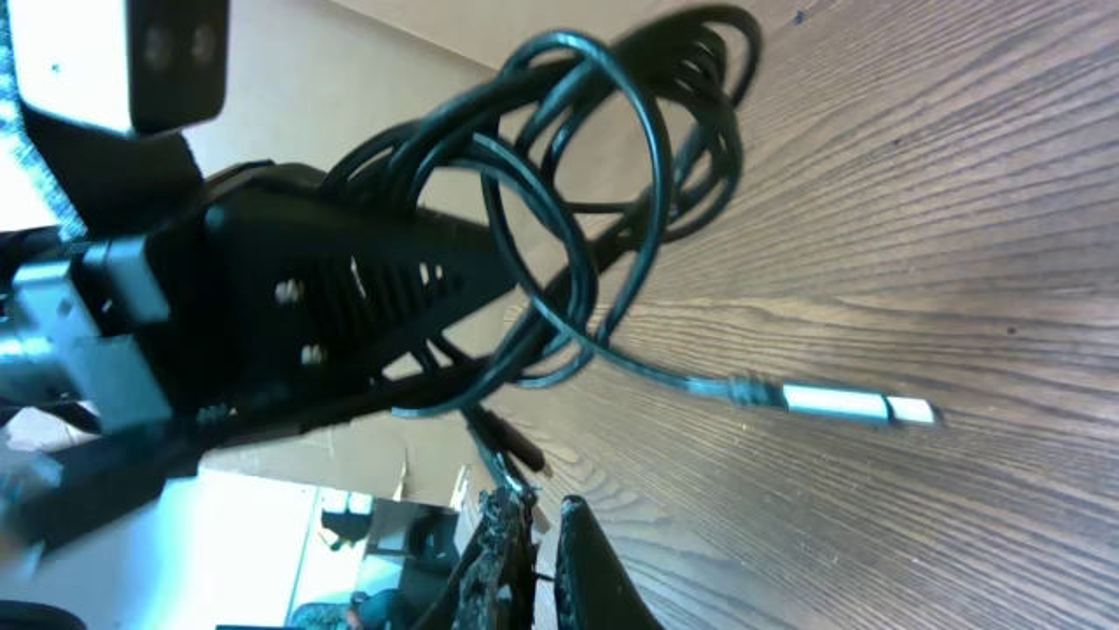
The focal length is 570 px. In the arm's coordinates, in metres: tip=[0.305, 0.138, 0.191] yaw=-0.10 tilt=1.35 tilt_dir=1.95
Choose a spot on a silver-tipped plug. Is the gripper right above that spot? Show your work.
Silver-tipped plug: pixel (840, 406)
Spot straight below the gripper: right of the image
Error right in the image ≈ -0.089 m
Error up in the image ≈ 0.103 m
Image right, in the arm's axes = (cos(yaw), sin(yaw)) = (cos(-0.10), sin(-0.10)) = (0.995, -0.100)
Image up, in the arm's axes = (-sin(yaw), cos(yaw)) = (0.100, 0.995)
Move = error right * image right + error up * image up = -0.089 * (0.995, -0.100) + 0.103 * (0.100, 0.995) = (-0.078, 0.111) m
Goal = tip + move = (0.305, 0.138) + (-0.078, 0.111) = (0.227, 0.249) m
Distance to move = sqrt((-0.078)^2 + 0.111^2) = 0.136 m
Lined up (within 0.02 m)? 0.136 >= 0.02, so no
